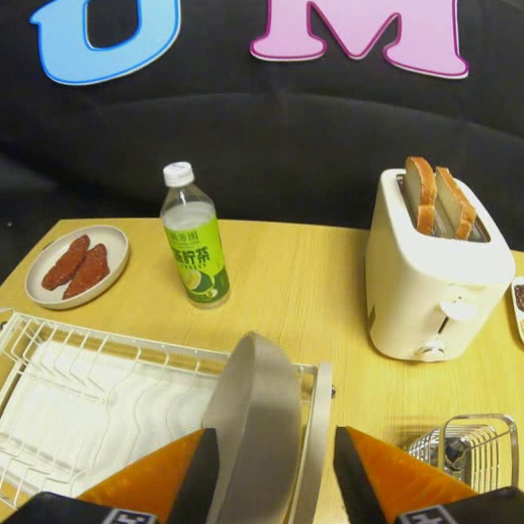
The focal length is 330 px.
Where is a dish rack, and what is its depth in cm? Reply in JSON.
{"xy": [70, 403], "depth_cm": 30.9}
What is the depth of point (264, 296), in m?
0.439
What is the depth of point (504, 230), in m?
0.594
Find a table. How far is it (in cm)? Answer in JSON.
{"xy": [312, 281], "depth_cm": 45.9}
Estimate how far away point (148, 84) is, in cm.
38.3
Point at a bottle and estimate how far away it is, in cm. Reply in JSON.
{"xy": [193, 236], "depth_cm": 32.4}
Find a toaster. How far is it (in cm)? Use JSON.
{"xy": [433, 276], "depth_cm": 25.3}
